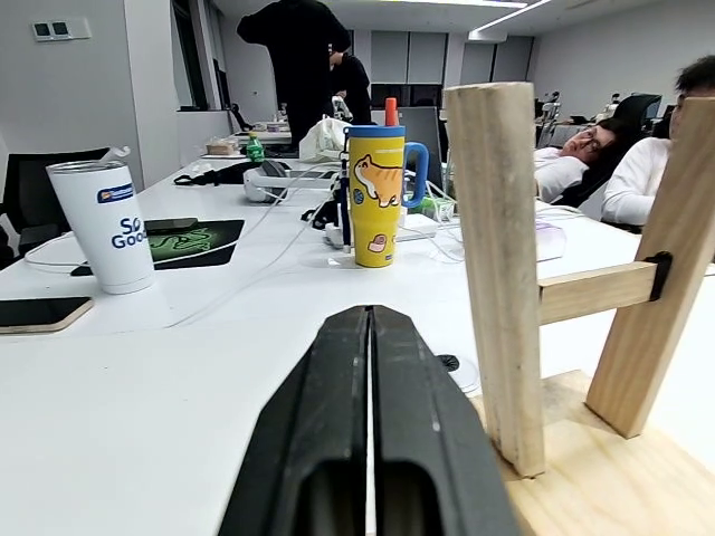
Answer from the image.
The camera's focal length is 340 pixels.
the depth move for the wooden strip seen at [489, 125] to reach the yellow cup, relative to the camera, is farther
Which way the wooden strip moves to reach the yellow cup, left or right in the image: left.
